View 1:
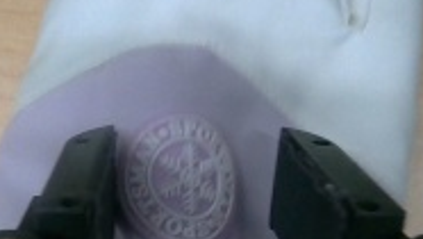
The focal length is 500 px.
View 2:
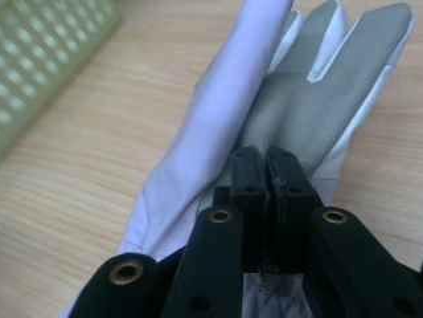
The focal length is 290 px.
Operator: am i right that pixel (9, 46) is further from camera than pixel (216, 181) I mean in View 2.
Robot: yes
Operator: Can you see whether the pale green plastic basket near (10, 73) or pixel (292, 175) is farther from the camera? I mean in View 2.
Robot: the pale green plastic basket near (10, 73)
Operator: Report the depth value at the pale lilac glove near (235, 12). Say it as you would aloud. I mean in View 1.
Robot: six inches
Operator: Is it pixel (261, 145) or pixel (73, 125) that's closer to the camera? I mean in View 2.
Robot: pixel (261, 145)
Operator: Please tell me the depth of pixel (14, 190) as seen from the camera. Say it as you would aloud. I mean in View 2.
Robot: nine inches
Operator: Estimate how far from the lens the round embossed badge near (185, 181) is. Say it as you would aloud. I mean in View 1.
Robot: four inches
